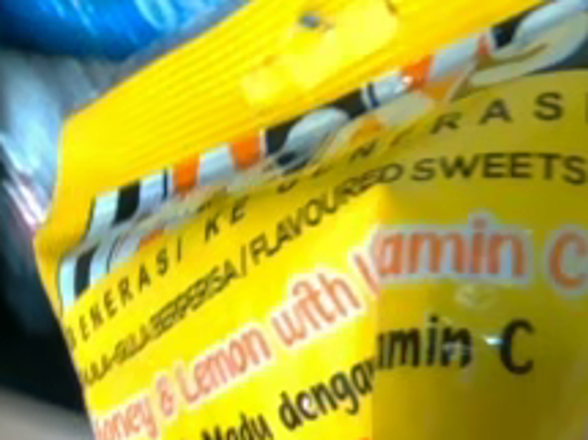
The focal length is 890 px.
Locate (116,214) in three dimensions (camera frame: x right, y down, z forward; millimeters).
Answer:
(-27, -1, 142)

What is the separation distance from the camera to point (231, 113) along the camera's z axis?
0.131m

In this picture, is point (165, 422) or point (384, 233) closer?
point (384, 233)

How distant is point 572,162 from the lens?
0.288 feet

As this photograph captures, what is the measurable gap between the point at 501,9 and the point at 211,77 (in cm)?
4.5

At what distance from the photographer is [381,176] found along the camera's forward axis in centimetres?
9.5

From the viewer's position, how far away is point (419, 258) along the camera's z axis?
0.086 meters

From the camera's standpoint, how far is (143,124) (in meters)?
0.140

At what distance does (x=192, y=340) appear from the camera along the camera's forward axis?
114 mm

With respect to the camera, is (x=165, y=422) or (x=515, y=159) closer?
(x=515, y=159)

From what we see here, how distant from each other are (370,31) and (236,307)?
0.040 metres

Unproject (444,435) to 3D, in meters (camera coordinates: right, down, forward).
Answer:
(0.014, 0.019, 0.078)

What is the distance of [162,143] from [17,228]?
0.279 metres

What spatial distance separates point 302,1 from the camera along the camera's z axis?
0.122 meters

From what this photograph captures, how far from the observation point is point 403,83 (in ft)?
0.381

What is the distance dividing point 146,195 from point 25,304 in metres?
0.286

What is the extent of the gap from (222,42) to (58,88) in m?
0.262

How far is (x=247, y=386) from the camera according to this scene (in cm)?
10.6

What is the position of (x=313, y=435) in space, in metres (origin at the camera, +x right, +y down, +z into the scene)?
(0.002, 0.024, 0.099)
